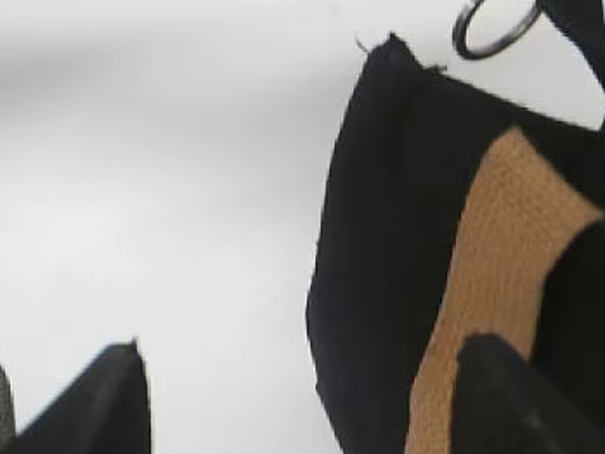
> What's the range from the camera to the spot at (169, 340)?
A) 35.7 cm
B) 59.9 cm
A
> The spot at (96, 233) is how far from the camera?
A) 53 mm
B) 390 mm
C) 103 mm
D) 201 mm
B
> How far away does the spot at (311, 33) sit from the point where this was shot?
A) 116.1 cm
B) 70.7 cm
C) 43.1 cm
C
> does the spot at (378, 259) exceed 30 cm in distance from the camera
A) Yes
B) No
B
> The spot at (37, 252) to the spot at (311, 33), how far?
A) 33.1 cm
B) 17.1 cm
B
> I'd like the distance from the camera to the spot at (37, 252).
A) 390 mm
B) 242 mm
A
